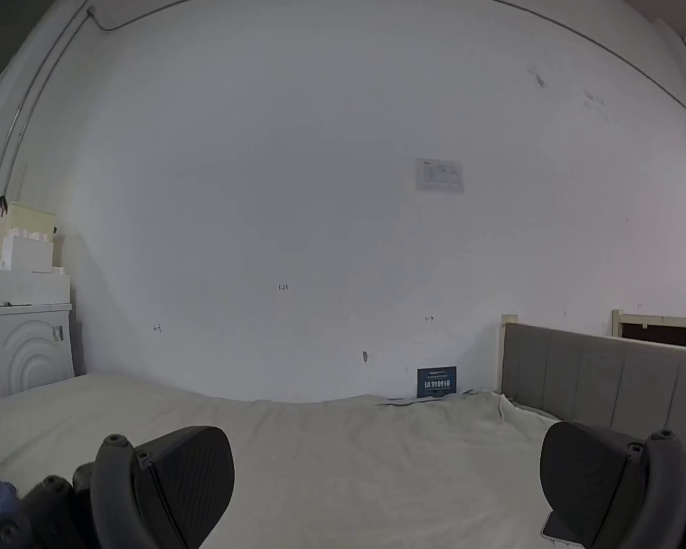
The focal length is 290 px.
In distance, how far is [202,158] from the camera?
122.6 cm

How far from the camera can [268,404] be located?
1.023 metres

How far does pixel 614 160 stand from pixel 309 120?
1868 millimetres

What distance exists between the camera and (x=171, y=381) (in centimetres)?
115.3

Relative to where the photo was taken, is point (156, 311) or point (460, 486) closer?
point (460, 486)

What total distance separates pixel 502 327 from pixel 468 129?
3.146 ft

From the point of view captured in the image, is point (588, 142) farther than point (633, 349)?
Yes

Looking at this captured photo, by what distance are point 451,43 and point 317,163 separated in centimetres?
112.4

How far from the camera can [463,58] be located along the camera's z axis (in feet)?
4.042

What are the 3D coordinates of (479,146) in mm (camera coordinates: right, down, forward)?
(642, -637, 1195)

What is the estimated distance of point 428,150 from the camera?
120.2cm

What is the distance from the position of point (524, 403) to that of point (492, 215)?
0.828m

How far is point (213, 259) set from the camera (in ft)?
3.908

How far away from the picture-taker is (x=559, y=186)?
1169mm

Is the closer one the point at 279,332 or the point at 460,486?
the point at 460,486

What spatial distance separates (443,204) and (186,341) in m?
1.299

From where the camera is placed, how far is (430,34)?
1.253m

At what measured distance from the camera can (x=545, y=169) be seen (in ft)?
3.864

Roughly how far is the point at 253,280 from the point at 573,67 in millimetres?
2468

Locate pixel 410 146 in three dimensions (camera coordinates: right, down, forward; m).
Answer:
(0.291, -0.589, 1.204)

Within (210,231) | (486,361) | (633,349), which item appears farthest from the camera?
(210,231)

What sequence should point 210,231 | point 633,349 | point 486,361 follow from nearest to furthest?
point 633,349 → point 486,361 → point 210,231

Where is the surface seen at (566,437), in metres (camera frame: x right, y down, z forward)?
(0.066, 0.051, 0.059)
